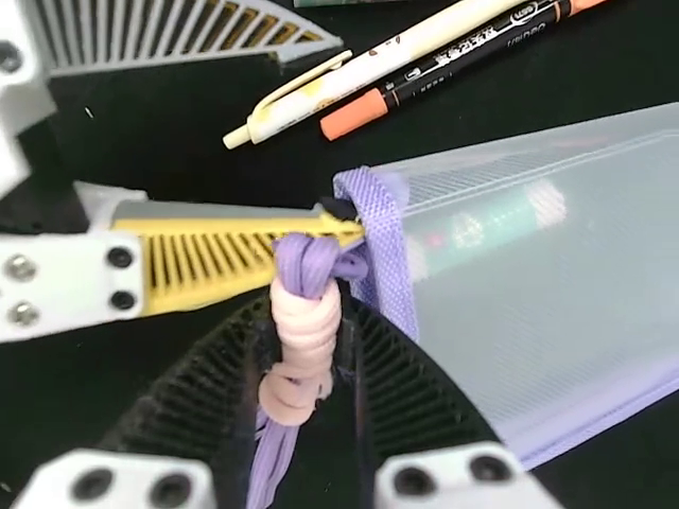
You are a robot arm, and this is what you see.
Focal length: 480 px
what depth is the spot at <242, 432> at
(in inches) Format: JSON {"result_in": 3.8}
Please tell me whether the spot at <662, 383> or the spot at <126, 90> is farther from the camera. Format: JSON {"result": "spot at <662, 383>"}
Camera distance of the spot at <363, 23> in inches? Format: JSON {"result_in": 7.4}
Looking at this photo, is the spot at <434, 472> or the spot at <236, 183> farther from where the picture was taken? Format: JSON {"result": "spot at <236, 183>"}
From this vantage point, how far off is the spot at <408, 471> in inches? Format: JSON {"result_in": 3.0}
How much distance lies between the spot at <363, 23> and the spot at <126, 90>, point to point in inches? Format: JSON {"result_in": 3.8}
